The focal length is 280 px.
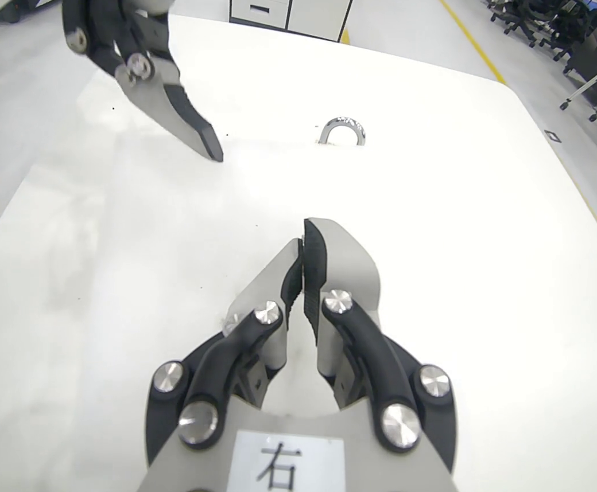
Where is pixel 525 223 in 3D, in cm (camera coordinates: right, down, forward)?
(23.7, -2.3, 28.4)

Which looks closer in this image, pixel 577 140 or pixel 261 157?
pixel 261 157

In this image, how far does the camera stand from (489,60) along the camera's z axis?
7.789 feet

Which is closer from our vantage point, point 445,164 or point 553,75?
point 445,164

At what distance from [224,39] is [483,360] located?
0.465m

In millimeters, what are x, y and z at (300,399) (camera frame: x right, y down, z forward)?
(1, 93, 167)

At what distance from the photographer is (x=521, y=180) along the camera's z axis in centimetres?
32.0

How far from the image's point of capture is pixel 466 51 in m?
2.358

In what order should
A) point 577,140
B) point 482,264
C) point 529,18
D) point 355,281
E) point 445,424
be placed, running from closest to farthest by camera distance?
point 445,424, point 355,281, point 482,264, point 577,140, point 529,18

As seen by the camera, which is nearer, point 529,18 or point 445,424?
point 445,424

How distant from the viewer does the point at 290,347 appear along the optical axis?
0.593 ft

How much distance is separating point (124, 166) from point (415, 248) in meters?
0.263

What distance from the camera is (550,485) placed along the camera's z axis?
169mm

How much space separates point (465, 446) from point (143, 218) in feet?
0.897

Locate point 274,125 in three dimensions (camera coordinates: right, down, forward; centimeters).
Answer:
(-2.6, -12.9, 28.5)

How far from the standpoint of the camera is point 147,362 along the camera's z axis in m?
0.159

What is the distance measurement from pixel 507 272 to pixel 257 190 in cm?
23.6

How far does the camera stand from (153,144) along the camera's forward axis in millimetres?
241

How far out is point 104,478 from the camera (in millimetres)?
129

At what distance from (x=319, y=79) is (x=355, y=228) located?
0.747 feet

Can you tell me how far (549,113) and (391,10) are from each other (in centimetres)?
169.0

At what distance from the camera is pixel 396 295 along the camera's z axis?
0.216 metres

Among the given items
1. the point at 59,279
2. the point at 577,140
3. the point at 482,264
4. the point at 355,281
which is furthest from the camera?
the point at 577,140
